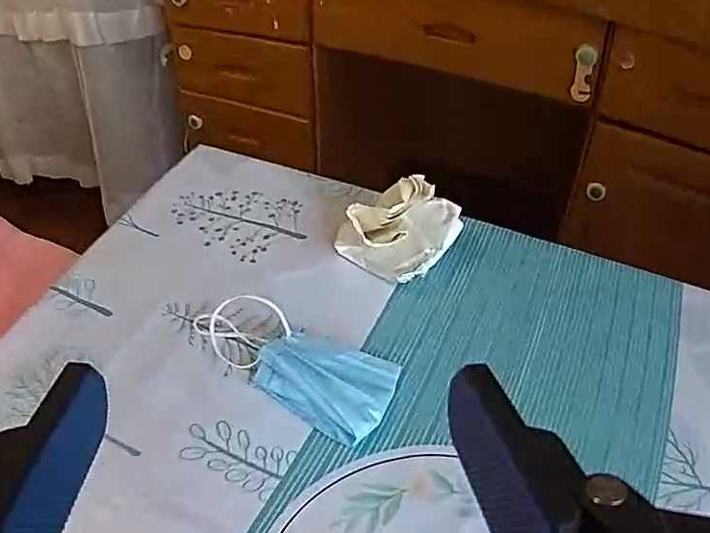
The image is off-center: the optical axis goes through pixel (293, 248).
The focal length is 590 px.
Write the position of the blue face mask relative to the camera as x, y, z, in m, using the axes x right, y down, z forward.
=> 0.036, 0.113, 0.361
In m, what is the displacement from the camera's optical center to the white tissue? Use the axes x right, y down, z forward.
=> 0.083, 0.023, 0.422
